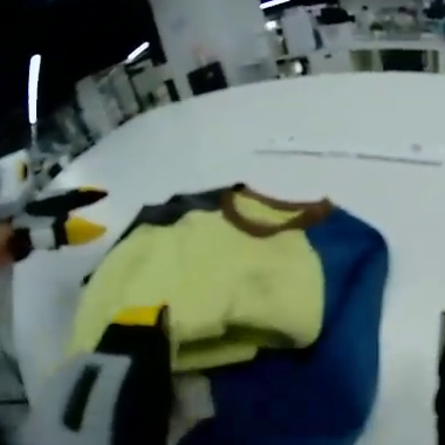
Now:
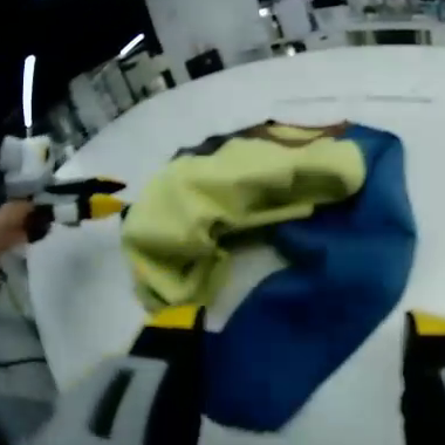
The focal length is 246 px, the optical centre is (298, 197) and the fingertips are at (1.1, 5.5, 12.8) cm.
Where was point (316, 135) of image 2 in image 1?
[287, 220]
